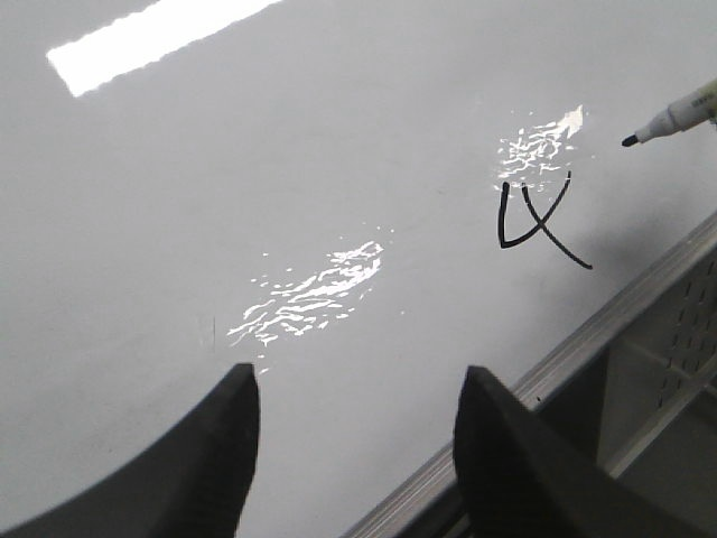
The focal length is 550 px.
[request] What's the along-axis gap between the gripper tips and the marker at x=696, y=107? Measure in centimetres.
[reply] roughly 17 centimetres
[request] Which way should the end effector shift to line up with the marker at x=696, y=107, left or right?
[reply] right
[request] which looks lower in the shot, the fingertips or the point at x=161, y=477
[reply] the point at x=161, y=477
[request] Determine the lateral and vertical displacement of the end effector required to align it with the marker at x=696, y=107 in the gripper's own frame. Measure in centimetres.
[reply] right: 16 centimetres and up: 4 centimetres
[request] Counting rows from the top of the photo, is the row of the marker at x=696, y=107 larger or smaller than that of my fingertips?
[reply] smaller
